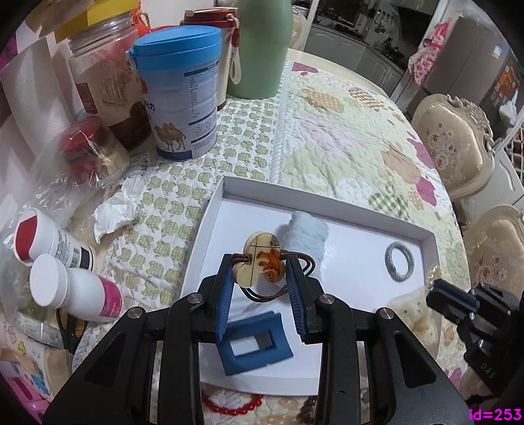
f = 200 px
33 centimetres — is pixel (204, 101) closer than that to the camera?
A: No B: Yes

B

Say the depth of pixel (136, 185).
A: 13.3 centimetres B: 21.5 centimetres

B

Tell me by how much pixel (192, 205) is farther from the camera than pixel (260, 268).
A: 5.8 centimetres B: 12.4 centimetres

B

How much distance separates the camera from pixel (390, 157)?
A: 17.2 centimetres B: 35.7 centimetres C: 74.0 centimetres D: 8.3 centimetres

B

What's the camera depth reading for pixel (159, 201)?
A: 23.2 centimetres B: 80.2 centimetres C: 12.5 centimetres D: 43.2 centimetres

A

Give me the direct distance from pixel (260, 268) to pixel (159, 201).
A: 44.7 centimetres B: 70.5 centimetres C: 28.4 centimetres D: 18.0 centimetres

D

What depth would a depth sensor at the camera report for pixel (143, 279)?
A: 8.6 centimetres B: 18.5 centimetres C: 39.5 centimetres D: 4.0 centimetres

B

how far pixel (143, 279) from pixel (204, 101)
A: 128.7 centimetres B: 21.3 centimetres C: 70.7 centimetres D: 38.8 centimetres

B

